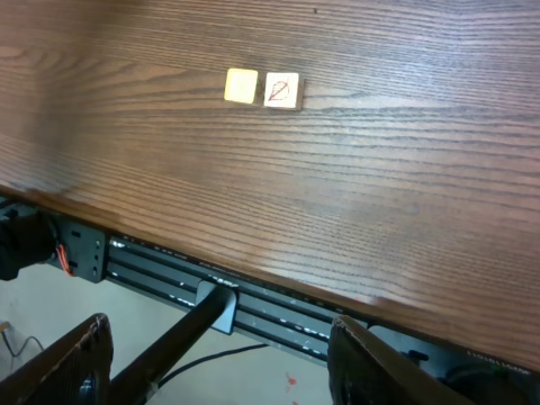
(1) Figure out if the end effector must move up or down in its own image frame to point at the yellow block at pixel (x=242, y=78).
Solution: up
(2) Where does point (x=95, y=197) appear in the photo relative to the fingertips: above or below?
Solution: above
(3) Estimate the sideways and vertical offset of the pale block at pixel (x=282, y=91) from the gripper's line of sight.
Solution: right: 57 millimetres and up: 24 millimetres
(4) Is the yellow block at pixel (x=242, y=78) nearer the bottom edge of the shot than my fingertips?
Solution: no
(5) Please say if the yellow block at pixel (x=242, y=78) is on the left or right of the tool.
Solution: right
